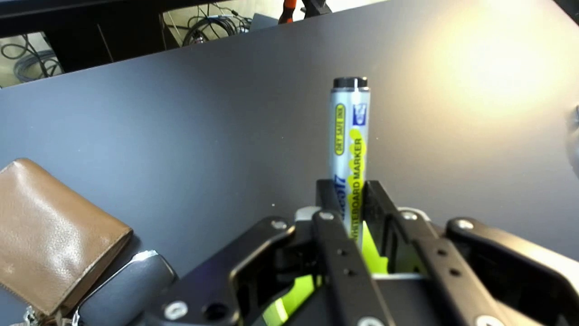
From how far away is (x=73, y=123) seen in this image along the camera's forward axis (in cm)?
31.3

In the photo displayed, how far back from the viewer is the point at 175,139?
0.327 meters

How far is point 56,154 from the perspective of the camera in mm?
298

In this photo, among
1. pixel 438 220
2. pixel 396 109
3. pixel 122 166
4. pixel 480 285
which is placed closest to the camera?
pixel 480 285

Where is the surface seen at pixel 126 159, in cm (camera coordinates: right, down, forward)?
(-15.3, -0.5, 30.8)

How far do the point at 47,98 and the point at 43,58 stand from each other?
0.974 metres

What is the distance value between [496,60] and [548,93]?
0.084 m

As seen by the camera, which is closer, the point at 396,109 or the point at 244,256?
the point at 244,256

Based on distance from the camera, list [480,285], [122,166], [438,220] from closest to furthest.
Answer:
1. [480,285]
2. [122,166]
3. [438,220]

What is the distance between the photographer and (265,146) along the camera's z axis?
343mm

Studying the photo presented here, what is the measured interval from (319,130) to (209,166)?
0.408 ft

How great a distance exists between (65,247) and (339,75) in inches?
12.75

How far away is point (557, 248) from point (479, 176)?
10.8 centimetres

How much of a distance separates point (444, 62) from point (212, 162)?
342mm

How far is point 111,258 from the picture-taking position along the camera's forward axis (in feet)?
0.865

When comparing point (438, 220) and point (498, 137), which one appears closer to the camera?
point (438, 220)

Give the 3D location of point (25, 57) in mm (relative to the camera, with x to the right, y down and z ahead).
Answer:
(-860, -348, 1074)

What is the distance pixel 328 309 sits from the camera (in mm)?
84

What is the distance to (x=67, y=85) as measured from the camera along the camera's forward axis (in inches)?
12.93

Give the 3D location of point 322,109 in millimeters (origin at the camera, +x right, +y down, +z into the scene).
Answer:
(36, -63, 377)

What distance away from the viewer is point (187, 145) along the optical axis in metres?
0.327

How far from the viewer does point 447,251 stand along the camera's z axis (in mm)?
98

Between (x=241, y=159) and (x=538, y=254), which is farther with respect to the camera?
(x=241, y=159)
